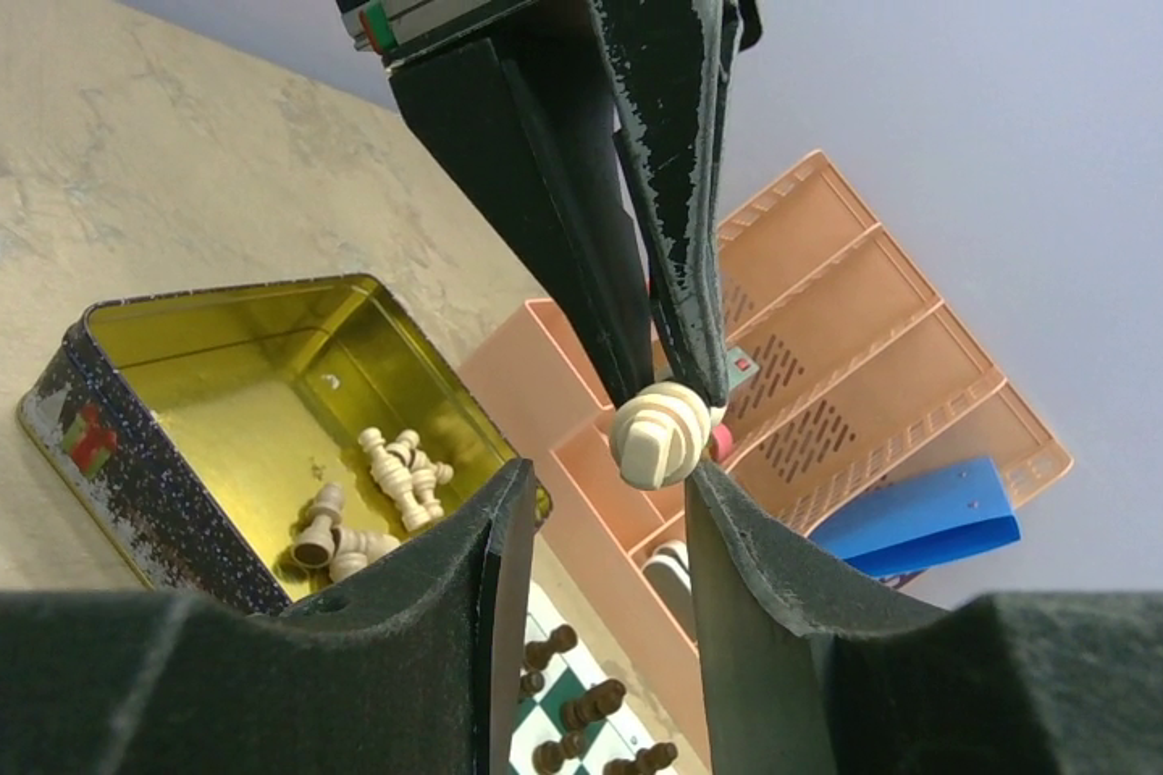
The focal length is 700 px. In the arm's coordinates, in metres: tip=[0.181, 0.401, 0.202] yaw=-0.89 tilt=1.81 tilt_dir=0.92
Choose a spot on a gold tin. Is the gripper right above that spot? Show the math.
Gold tin: pixel (205, 399)
Where the gripper would land: (608, 470)
Error right in the image ≈ -0.078 m
Error up in the image ≈ 0.150 m
Image right, in the arm's axes = (cos(yaw), sin(yaw)) = (cos(-0.89), sin(-0.89)) = (0.629, -0.777)
Image up, in the arm's axes = (-sin(yaw), cos(yaw)) = (0.777, 0.629)
Move = error right × image right + error up × image up = -0.078 × (0.629, -0.777) + 0.150 × (0.777, 0.629) = (0.067, 0.155) m
Goal = tip + move = (0.181, 0.401) + (0.067, 0.155) = (0.248, 0.556) m
Length of the move = √(0.067² + 0.155²) = 0.169 m
Lined up (within 0.02 m)? 0.169 ≥ 0.02, so no
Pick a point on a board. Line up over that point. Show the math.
Board: pixel (619, 735)
Where the gripper would land: (608, 470)
Error right in the image ≈ 0.195 m
Error up in the image ≈ 0.111 m, after correcting for the viewing angle (in raw pixels, the point is below the landing spot)
Image right, in the arm's axes = (cos(yaw), sin(yaw)) = (cos(-0.89), sin(-0.89)) = (0.629, -0.777)
Image up, in the arm's axes = (-sin(yaw), cos(yaw)) = (0.777, 0.629)
Move = error right × image right + error up × image up = 0.195 × (0.629, -0.777) + 0.111 × (0.777, 0.629) = (0.209, -0.082) m
Goal = tip + move = (0.181, 0.401) + (0.209, -0.082) = (0.390, 0.319) m
Length of the move = √(0.209² + (-0.082)²) = 0.225 m
Lined up before moving (within 0.02 m)? 0.225 ≥ 0.02, so no
